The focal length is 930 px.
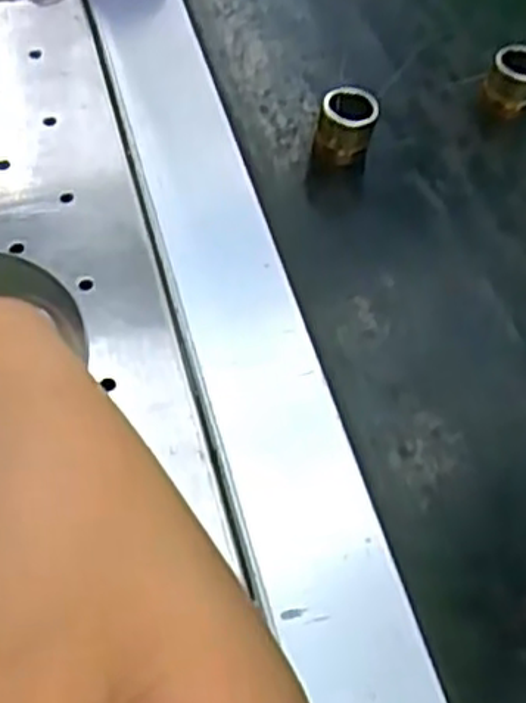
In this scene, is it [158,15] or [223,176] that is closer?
[223,176]

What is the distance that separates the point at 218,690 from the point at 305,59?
275 millimetres

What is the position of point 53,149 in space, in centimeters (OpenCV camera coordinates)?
(-7.4, -7.1, 32.2)

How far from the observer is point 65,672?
0.127 m

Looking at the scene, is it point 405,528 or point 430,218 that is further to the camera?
point 430,218

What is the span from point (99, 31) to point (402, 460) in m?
0.203

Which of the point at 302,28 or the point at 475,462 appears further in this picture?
the point at 302,28

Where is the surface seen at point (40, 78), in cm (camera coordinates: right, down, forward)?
(-8.2, -10.0, 33.5)

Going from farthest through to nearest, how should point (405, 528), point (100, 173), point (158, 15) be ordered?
point (158, 15), point (100, 173), point (405, 528)

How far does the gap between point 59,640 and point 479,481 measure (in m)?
0.171

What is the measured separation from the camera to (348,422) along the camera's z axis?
0.908 ft

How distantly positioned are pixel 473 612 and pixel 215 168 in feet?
0.548

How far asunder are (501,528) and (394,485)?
3.1 centimetres

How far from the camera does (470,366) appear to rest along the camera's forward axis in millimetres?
296

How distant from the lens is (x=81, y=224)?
0.316 metres

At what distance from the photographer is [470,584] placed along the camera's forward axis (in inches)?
9.92

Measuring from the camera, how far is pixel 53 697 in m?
0.125

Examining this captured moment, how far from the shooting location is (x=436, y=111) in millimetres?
354

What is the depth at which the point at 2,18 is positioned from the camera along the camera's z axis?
353 millimetres

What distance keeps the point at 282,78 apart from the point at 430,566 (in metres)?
0.192

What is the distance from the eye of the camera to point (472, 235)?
0.324 m

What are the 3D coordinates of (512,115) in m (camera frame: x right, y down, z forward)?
(0.090, -0.087, 0.358)

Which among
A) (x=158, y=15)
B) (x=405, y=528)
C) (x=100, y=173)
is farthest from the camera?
(x=158, y=15)
